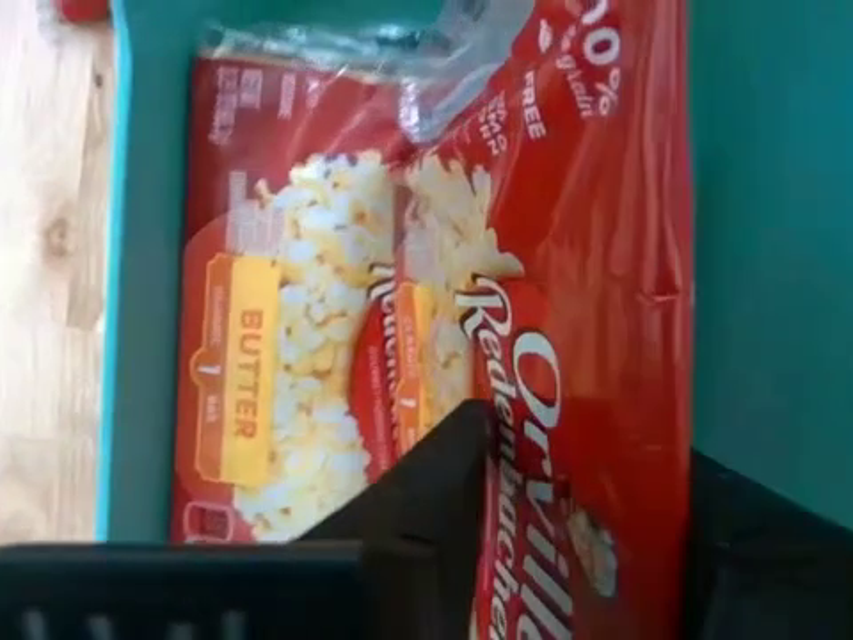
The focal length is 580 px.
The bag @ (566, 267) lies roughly 4.4 cm from the fingertips.
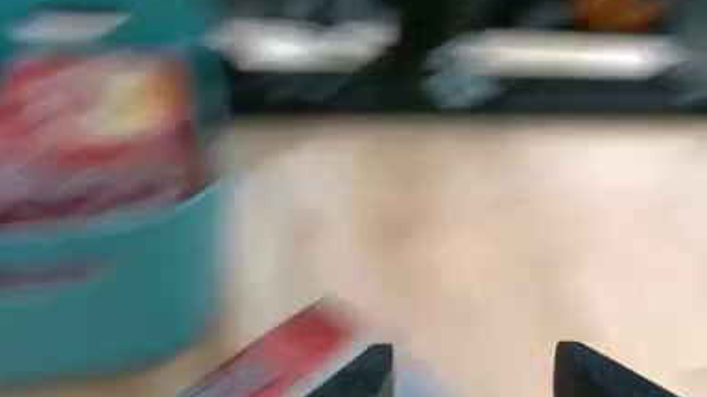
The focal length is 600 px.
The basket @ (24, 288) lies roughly 22.9 cm from the fingertips.
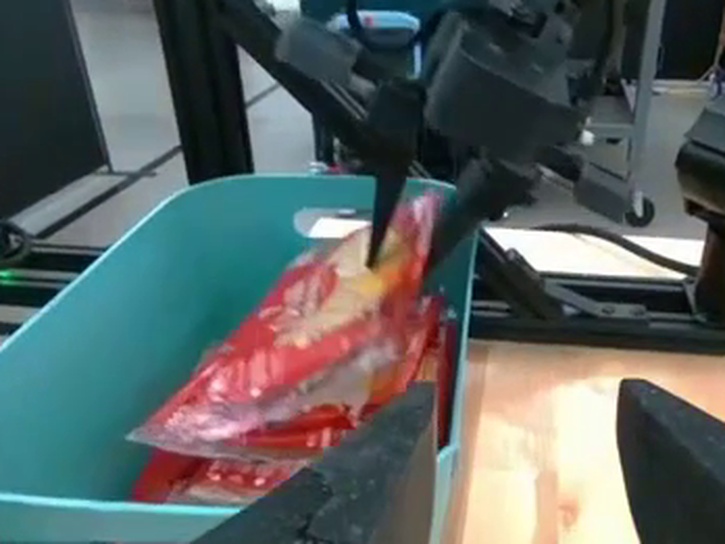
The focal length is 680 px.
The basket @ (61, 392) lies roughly 25.7 cm from the fingertips.
